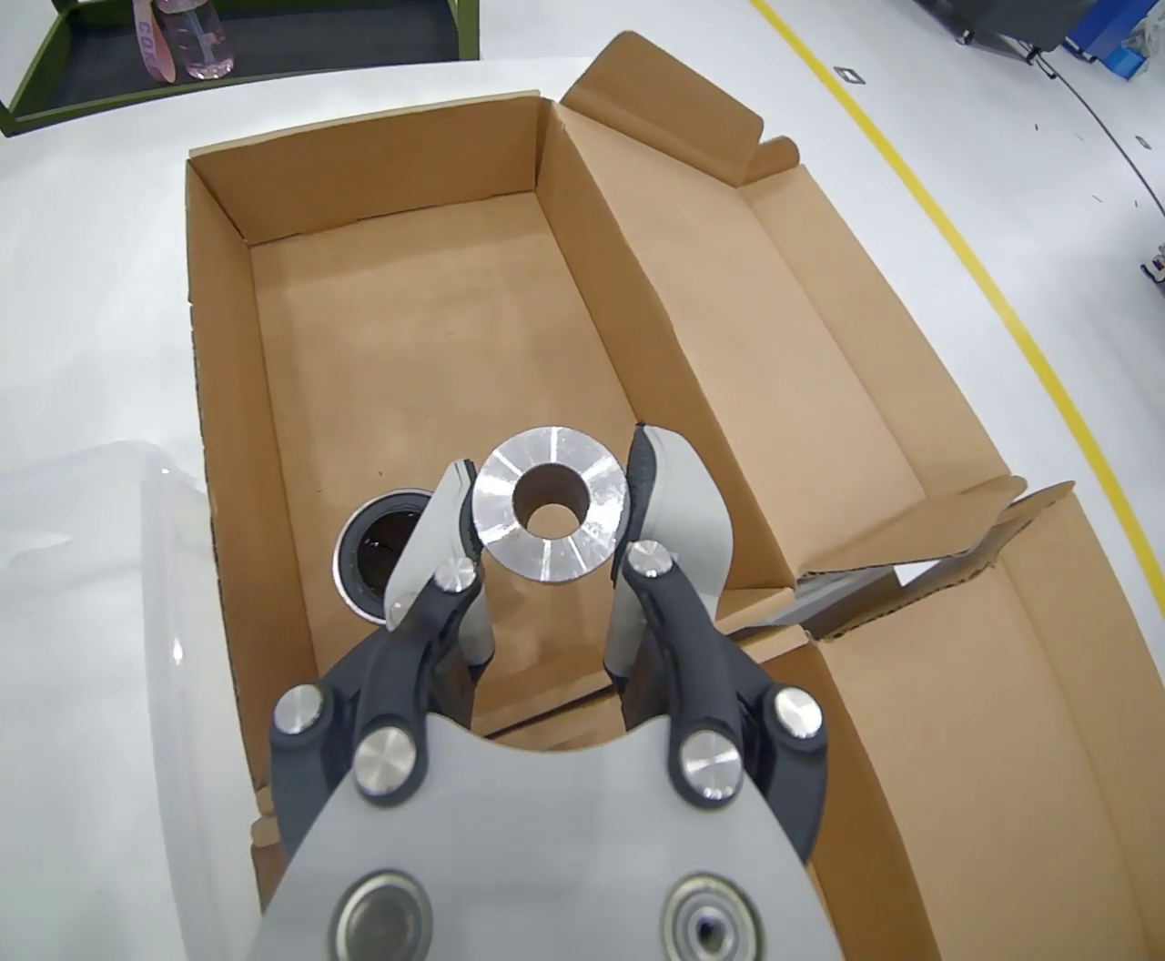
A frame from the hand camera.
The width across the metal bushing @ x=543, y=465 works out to 38 mm.
